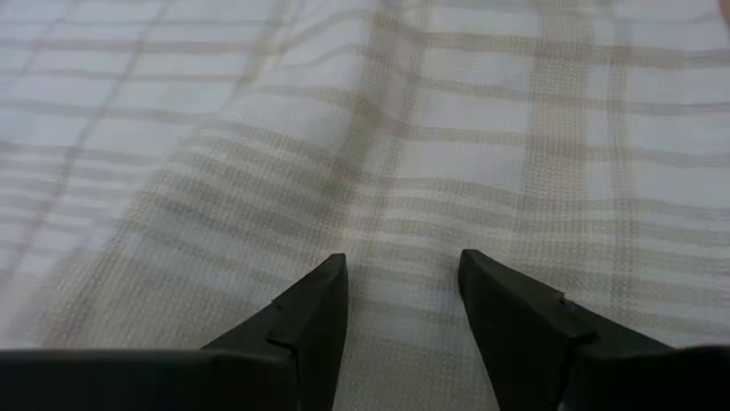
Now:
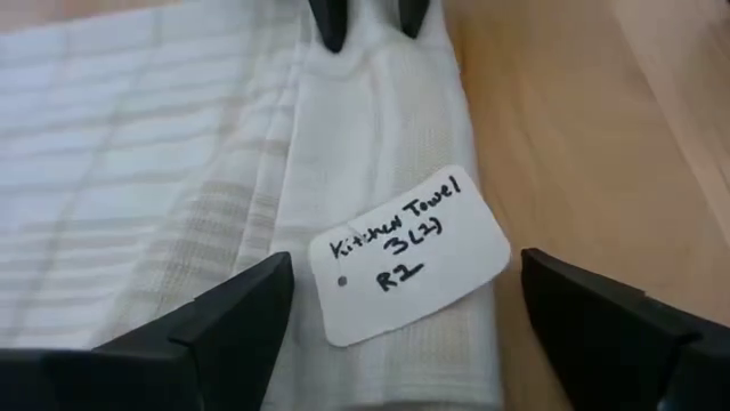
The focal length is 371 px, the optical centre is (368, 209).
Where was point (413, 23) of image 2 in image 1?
moved
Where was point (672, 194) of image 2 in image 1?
out of view
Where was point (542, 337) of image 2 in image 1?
on the gripper
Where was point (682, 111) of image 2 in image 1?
out of view
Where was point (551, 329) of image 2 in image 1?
on the gripper
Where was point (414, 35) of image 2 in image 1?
moved
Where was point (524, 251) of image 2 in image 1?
on the gripper
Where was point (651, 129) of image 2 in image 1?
out of view
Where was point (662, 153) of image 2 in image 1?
out of view
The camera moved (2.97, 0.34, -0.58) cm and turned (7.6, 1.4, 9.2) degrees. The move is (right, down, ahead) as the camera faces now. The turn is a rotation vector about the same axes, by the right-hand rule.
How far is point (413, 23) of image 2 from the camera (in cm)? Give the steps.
In image 1: it moved, so can't triangulate
Estimated depth: about 15.8 cm
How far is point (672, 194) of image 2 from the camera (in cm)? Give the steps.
In image 1: out of view, so can't triangulate
Estimated depth: about 11.0 cm
